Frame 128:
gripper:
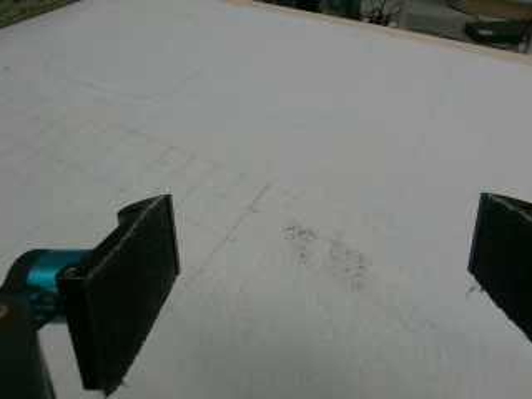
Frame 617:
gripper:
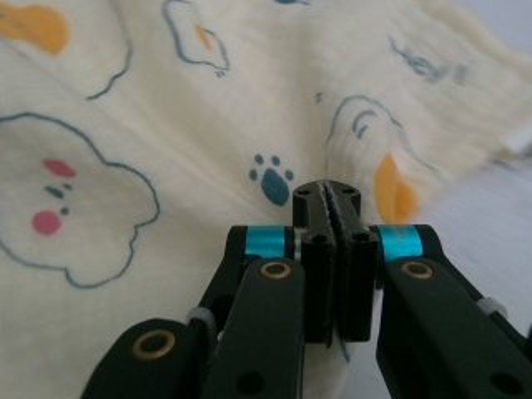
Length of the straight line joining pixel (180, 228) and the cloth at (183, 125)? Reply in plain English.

About 43 mm, straight-line.

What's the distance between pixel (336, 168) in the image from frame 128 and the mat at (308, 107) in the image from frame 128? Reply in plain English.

It's about 76 mm.

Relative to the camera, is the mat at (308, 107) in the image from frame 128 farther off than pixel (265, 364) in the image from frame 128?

Yes

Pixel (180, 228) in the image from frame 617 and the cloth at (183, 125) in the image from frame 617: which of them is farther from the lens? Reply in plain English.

The cloth at (183, 125) in the image from frame 617 is further away.

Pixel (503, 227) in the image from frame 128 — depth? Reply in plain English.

Pixel (503, 227) in the image from frame 128 sits about 82 mm away.

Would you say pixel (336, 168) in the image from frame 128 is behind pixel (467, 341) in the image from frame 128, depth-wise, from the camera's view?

Yes

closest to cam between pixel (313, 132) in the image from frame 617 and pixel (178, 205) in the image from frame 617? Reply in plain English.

Pixel (178, 205) in the image from frame 617, I think.

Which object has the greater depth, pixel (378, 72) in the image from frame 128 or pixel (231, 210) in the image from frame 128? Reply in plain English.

Pixel (378, 72) in the image from frame 128 is the farther one.

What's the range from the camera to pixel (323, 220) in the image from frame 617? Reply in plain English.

Maybe 86 mm.

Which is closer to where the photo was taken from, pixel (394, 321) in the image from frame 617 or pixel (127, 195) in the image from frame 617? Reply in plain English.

pixel (394, 321) in the image from frame 617

